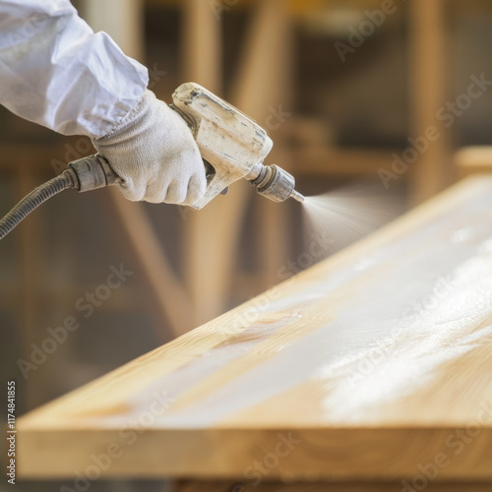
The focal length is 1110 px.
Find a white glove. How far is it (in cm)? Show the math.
Location: (154, 154)
Opposite edges: (125, 116), (191, 202)
Size in the image = sqrt((191 - 125)^2 + (202 - 116)^2) = 108 px
Physical size: about 10.5 cm
Depth = focal length * physical size / size in the image = 1110 * 10.5 / 108 = 107.9 cm
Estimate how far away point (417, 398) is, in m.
0.91
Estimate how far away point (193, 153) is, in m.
1.09
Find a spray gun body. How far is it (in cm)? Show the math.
Location: (215, 146)
Opposite edges: (73, 161), (270, 150)
Size in the image = sqrt((270 - 73)^2 + (161 - 150)^2) = 197 px
Physical size: about 19.6 cm
Depth = focal length * physical size / size in the image = 1110 * 19.6 / 197 = 110.4 cm
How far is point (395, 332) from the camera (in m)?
1.03
